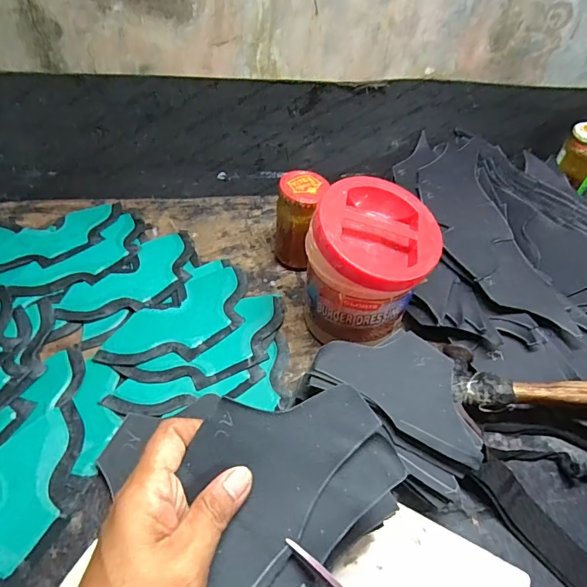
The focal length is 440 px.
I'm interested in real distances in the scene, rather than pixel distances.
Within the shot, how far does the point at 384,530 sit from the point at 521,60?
0.63 m

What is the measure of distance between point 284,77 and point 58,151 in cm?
35.3

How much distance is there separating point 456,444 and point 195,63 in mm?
551

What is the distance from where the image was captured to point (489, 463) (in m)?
0.38

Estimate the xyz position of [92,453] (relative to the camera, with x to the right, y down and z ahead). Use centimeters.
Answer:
(-17.8, 14.2, 38.7)

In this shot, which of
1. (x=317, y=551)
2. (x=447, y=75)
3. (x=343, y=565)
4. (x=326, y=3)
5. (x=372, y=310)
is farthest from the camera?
(x=447, y=75)

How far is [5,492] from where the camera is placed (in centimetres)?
35.8

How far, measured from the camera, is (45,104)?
59.3cm

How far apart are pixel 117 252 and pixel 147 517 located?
1.344 ft

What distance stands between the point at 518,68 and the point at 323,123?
0.29m

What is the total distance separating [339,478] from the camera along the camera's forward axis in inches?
10.18

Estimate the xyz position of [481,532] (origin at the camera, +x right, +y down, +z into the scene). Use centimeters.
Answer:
(15.9, 20.2, 37.0)

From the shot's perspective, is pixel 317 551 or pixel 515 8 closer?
pixel 317 551

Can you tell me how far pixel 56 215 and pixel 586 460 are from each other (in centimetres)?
69.7

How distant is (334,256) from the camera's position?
38.3cm

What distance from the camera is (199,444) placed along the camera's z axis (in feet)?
0.79

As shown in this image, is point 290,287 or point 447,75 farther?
point 447,75

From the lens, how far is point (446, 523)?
0.37 m

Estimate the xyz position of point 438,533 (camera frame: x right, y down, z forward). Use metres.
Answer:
(0.115, 0.190, 0.346)

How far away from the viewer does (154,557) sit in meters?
0.19

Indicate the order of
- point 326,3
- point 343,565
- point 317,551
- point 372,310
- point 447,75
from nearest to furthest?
point 317,551
point 343,565
point 372,310
point 326,3
point 447,75

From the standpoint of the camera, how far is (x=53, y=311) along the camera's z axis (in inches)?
19.14
